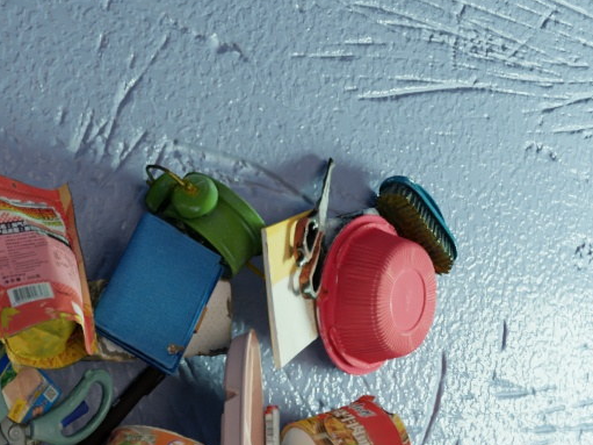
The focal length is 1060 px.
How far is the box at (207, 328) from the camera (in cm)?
111.0
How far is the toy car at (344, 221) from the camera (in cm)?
127.5
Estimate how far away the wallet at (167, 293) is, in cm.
105.2
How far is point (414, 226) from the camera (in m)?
1.29
